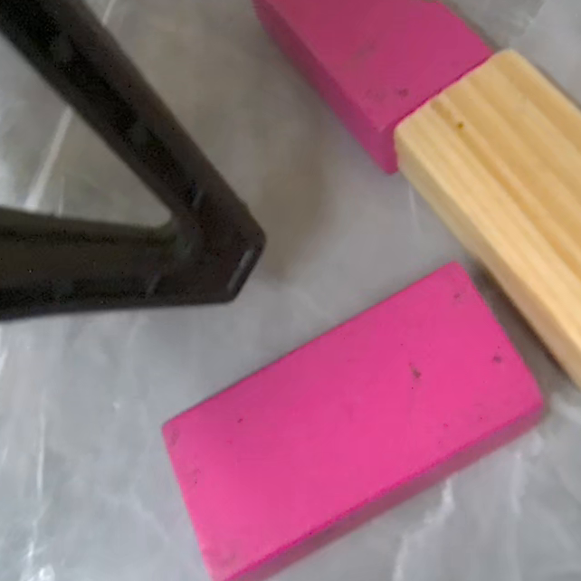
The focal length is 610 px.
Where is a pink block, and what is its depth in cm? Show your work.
Position in the image: (389, 401)
Edge pixels: (189, 514), (506, 337)
Size in the image = √((506 − 189)² + (514 − 337)²) = 363 px
True size ≈ 5.9 cm
Distance = focal length × true size / size in the image = 610 × 5.9 / 363 = 9.9 cm
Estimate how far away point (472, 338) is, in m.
0.10
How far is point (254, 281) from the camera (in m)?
0.13
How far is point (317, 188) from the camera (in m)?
0.14
